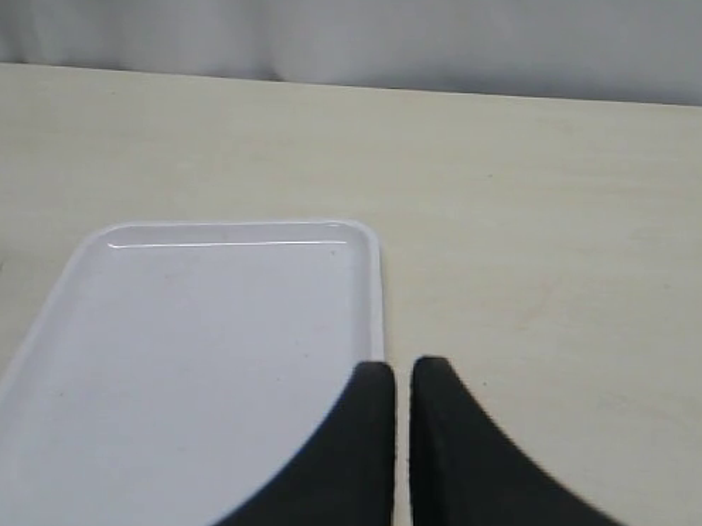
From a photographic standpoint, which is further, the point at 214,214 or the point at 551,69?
the point at 551,69

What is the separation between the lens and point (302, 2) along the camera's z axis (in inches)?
26.51

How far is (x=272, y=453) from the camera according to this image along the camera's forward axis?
1.117 ft

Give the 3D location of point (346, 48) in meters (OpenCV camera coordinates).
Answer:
(-0.005, -0.214, 0.694)

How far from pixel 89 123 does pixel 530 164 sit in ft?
1.272

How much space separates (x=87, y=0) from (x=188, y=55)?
0.110m

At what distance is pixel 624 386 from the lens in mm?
371

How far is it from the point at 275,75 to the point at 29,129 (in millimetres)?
238

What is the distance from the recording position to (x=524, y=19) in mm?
650

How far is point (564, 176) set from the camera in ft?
1.803

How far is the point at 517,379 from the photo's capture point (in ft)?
1.233

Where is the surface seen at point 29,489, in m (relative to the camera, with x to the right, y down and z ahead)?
(-0.146, 0.103, 0.328)

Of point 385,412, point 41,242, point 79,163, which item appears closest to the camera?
point 385,412

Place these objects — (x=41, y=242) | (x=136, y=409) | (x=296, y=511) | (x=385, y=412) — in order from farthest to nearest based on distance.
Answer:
(x=41, y=242) > (x=136, y=409) > (x=385, y=412) > (x=296, y=511)

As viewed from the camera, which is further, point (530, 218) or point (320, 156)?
point (320, 156)

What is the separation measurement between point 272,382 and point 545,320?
0.541 feet

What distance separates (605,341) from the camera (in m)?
0.398

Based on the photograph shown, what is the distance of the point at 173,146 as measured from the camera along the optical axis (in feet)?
1.957

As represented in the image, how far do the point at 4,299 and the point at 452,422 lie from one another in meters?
0.414

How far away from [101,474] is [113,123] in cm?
38.5

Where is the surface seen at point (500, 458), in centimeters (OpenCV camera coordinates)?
(1.7, 2.3, 8.2)

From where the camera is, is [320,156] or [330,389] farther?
[320,156]

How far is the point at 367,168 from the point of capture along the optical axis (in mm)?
561
